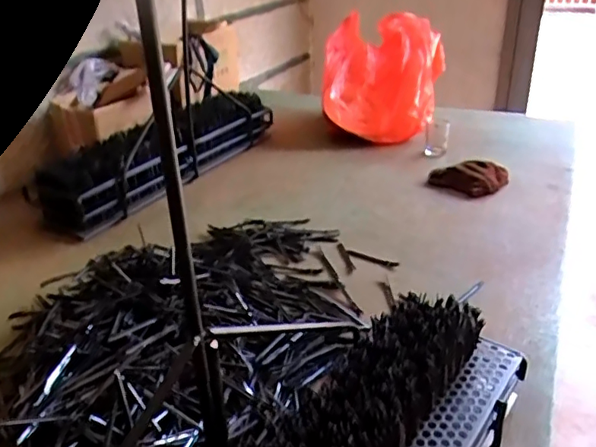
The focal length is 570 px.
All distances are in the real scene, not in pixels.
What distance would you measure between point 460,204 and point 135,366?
63.8cm

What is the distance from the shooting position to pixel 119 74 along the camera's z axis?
4.097 ft

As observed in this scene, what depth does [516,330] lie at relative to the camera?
70.5 cm

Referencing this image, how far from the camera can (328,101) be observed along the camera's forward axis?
1.24 meters

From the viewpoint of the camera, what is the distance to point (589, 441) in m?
1.20

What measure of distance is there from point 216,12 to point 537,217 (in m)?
1.02

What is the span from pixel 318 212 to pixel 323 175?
0.13 meters

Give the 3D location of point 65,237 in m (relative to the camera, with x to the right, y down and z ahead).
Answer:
(-0.388, 0.023, 0.948)

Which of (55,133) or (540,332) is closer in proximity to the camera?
(540,332)

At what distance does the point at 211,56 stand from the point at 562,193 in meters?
0.77

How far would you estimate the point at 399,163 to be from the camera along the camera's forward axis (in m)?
1.19

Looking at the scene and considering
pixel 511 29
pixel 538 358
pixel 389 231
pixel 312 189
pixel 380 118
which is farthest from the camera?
pixel 511 29

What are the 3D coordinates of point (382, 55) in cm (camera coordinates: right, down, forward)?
(19.6, -39.0, 131.6)

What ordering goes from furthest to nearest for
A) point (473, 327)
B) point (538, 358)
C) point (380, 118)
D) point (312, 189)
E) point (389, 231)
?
point (380, 118), point (312, 189), point (389, 231), point (538, 358), point (473, 327)

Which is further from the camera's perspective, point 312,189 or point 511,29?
point 511,29

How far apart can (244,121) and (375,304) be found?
55.6 centimetres

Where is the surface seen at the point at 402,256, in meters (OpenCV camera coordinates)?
(0.158, 0.050, 0.858)

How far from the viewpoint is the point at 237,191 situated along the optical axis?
1111 millimetres

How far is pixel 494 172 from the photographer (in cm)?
103.0

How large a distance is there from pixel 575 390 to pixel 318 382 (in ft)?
3.14

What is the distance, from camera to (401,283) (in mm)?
804

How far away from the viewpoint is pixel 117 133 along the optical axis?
1097 millimetres

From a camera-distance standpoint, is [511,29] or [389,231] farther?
[511,29]
